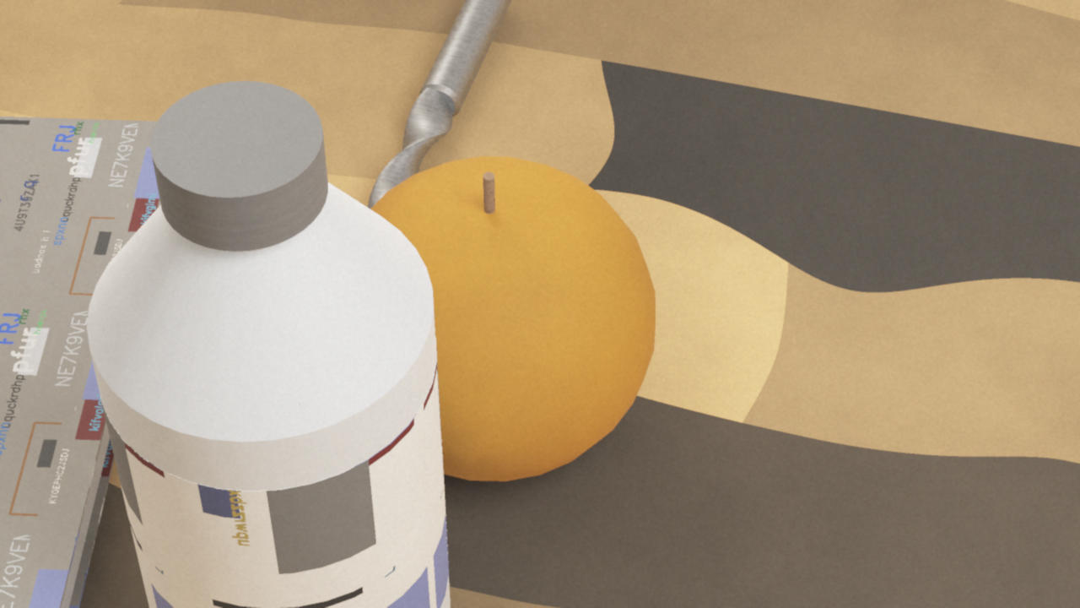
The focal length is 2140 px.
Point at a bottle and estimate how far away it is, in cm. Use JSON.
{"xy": [271, 374], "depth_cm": 38.1}
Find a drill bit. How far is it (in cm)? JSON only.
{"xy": [444, 89], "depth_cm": 58.1}
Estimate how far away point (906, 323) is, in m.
0.537
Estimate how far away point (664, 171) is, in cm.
57.5
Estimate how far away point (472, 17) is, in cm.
60.0
